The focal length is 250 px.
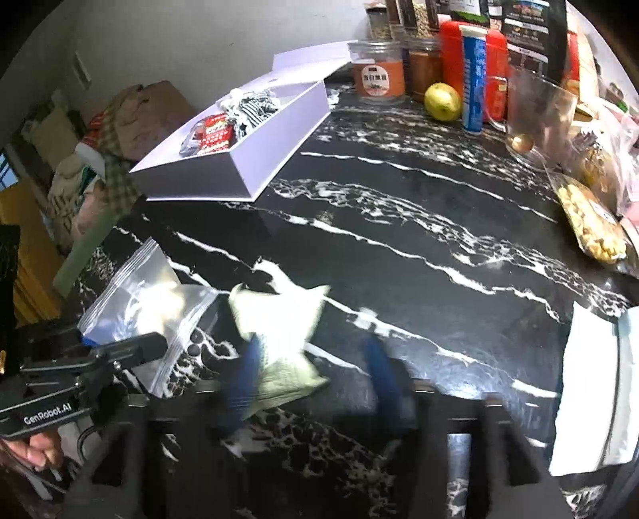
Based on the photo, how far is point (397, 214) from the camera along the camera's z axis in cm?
17.6

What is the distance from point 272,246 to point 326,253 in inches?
1.69

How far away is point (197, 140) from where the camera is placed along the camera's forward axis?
307 mm

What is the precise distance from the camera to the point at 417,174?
19.8 cm

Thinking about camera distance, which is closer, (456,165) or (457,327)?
(457,327)

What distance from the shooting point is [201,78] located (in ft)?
2.045

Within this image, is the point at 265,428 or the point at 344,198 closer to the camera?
the point at 265,428

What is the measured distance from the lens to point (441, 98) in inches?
8.60

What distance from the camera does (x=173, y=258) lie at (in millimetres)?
207

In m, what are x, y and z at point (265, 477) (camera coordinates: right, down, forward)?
(-0.027, 0.108, 0.095)

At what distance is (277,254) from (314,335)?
6.9 cm

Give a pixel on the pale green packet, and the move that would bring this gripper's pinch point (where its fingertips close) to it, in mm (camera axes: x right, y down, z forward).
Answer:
(279, 335), offset (-22, 0, 10)

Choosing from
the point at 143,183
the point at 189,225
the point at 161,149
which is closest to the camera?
the point at 189,225

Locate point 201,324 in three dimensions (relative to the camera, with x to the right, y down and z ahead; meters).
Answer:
(-0.080, 0.036, 0.158)

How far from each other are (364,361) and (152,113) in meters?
0.987

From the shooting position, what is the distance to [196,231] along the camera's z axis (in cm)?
22.0

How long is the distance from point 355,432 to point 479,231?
157 mm

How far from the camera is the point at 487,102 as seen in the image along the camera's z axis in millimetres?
209
